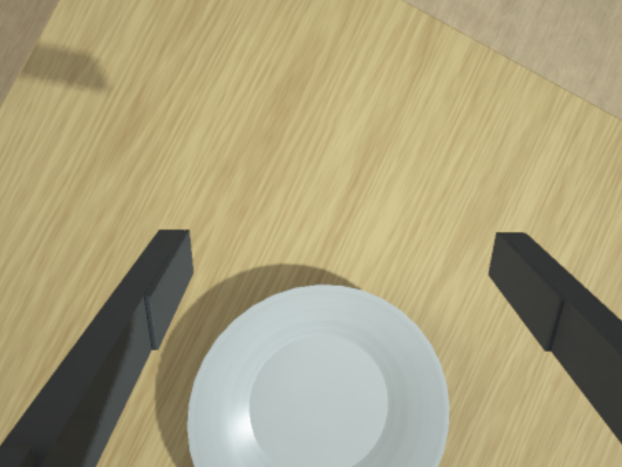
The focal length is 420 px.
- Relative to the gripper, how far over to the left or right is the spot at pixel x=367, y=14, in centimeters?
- 2.9 cm right.
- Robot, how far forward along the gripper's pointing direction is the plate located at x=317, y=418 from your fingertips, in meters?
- About 0.076 m.
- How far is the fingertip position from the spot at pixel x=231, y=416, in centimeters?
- About 17.5 cm.
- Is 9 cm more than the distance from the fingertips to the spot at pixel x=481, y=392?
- Nope.
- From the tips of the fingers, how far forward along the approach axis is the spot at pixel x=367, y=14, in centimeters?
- About 18.0 cm.
